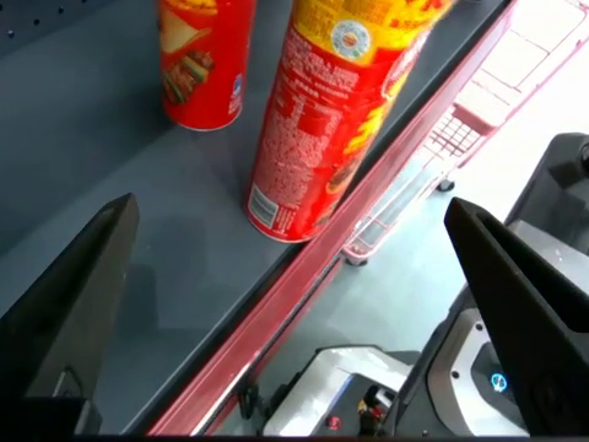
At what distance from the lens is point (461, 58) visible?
0.460m

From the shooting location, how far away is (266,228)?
0.948ft

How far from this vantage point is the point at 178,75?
0.282 m

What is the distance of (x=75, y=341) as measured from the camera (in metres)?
0.079

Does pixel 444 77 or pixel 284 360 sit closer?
pixel 444 77

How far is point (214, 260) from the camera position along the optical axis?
10.91 inches

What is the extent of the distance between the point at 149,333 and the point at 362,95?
0.185 meters

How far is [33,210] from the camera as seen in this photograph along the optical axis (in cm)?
26.5

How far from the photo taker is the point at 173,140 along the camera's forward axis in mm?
318

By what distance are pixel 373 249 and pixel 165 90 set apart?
1.048m

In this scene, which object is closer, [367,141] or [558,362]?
[558,362]

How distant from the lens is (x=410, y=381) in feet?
1.377

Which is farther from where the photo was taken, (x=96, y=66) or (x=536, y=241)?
(x=536, y=241)

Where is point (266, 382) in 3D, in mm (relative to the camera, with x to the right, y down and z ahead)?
(-76, 433, 1070)

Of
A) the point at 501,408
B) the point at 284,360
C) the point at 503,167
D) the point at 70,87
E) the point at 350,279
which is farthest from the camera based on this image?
the point at 503,167

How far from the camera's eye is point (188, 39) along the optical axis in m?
0.256

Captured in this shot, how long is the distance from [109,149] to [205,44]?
11.2 centimetres

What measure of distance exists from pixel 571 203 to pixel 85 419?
58.5cm

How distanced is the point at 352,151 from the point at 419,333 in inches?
46.65

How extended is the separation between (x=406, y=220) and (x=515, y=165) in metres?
0.688

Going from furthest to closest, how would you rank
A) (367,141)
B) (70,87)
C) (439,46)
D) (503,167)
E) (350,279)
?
(503,167), (350,279), (439,46), (70,87), (367,141)

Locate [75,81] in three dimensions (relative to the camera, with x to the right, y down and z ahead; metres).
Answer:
(-0.184, -0.117, 0.325)

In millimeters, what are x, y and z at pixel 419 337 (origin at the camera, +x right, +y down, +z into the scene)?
(383, 361, 1274)
